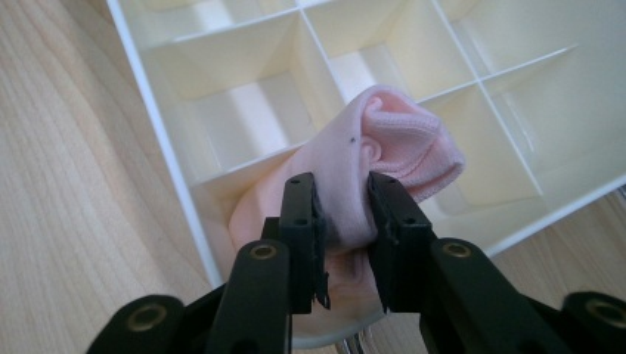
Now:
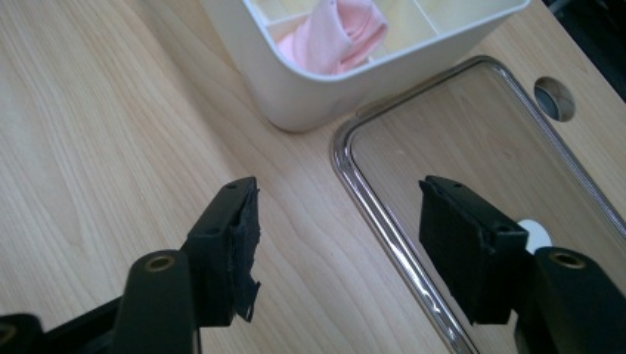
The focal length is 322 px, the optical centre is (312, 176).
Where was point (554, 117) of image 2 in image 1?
out of view
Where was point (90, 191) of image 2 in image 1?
out of view
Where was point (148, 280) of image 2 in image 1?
on the gripper
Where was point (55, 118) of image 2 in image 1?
out of view
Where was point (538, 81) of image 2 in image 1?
out of view
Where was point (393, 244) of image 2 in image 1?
out of view
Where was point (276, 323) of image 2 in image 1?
out of view
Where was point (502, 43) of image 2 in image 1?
out of view
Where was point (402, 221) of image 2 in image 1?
out of view
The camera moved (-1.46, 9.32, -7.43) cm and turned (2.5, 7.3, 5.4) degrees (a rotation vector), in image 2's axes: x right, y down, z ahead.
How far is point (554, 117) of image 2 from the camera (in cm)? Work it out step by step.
In image 1: out of view, so can't triangulate
Estimated depth: about 31.4 cm
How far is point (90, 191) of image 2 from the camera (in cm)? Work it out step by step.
In image 1: out of view, so can't triangulate
Estimated depth: about 18.2 cm
